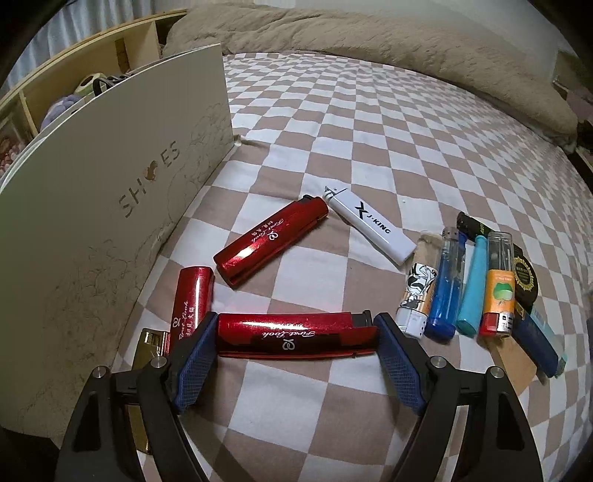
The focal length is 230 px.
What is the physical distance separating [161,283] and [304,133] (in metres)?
0.204

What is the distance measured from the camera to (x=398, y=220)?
15.9 cm

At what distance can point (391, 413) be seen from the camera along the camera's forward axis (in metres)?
0.088

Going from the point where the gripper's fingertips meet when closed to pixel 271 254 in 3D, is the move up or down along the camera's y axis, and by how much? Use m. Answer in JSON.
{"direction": "up", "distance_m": 0.037}

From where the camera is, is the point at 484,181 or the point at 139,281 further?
the point at 484,181

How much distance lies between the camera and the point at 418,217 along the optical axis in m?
0.161

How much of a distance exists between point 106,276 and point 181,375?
0.265ft

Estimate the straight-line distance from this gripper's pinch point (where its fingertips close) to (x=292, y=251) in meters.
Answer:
0.041

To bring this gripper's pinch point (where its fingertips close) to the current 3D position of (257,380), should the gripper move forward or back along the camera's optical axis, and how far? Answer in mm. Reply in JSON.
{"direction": "back", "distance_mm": 30}

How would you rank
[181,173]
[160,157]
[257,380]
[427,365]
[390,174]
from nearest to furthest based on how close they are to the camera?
[427,365], [257,380], [160,157], [181,173], [390,174]

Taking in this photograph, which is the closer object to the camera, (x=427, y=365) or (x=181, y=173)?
(x=427, y=365)

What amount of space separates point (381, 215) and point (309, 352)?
4.00 inches

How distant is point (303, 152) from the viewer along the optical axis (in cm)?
20.3

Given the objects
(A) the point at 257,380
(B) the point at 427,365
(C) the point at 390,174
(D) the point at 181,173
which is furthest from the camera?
(C) the point at 390,174

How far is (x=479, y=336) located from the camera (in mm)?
106

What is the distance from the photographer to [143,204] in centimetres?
11.8

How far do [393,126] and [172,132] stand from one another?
0.267 m

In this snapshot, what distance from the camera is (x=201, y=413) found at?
87 millimetres

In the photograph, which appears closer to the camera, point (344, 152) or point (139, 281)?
point (139, 281)

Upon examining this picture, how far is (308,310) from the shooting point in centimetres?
12.2

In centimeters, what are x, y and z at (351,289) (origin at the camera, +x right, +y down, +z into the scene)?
(3.1, 2.0, 12.9)

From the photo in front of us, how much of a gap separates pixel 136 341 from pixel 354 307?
5.27 inches

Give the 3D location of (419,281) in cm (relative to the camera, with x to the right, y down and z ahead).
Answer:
(7.1, 1.5, 12.1)

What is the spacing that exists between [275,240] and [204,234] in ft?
0.177

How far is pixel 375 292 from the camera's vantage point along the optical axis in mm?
127

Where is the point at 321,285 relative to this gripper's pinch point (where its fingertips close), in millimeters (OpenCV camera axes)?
(12, -19, 1)

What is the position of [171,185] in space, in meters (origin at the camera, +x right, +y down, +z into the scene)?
(-0.091, -0.050, 0.141)
